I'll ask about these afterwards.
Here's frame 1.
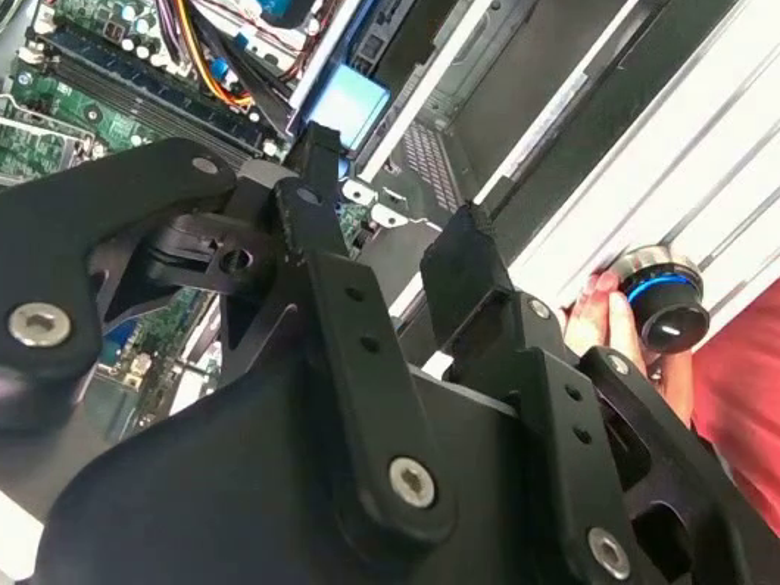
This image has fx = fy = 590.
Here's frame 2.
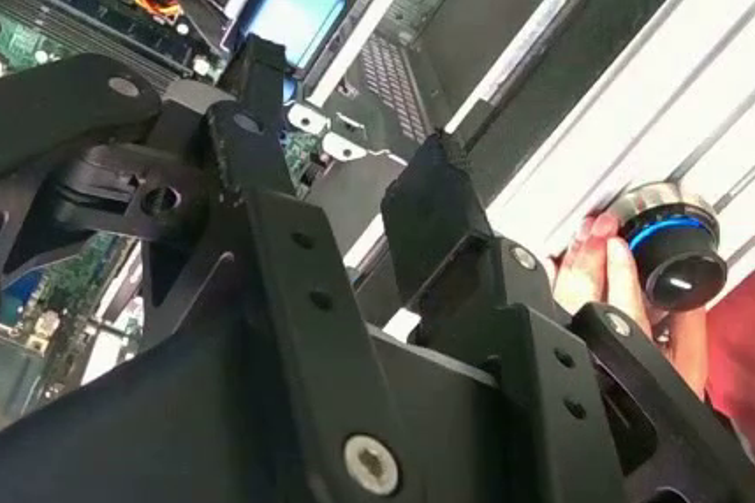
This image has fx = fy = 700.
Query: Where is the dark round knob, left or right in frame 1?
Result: right
